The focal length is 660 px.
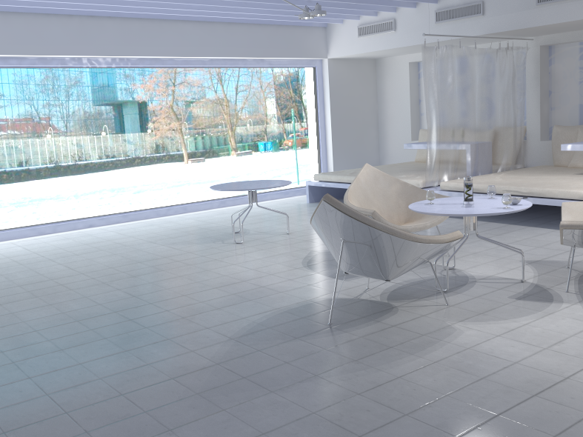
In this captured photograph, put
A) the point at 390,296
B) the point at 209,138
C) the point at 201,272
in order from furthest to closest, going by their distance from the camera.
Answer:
the point at 209,138 > the point at 201,272 > the point at 390,296

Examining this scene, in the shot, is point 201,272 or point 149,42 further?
point 149,42

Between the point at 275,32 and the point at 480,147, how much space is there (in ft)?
10.9

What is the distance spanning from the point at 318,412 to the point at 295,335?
97 cm

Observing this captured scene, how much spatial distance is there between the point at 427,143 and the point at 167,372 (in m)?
4.76

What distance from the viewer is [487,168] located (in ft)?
25.4

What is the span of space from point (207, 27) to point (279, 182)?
116 inches

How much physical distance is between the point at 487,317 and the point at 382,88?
706 centimetres

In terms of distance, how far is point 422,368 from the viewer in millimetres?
3076

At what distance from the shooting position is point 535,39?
807 centimetres

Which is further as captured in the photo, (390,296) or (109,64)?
(109,64)

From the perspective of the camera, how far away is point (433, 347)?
3.33m

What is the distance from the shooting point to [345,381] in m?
2.99

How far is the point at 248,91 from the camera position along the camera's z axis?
11045 mm

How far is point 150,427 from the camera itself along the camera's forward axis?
8.77 feet

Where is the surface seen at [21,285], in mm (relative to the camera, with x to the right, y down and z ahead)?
(-2120, 525, 5239)

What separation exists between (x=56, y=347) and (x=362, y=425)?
1.97 meters

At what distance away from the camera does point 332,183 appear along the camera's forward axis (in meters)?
8.47

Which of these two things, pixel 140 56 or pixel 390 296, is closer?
pixel 390 296

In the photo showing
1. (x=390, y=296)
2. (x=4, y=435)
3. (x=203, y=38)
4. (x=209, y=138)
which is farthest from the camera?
(x=209, y=138)

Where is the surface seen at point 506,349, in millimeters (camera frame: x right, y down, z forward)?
(1065, 652, 3232)

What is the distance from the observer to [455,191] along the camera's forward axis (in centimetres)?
696

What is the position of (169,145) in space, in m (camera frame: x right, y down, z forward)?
(-1.90, -1.14, 10.26)
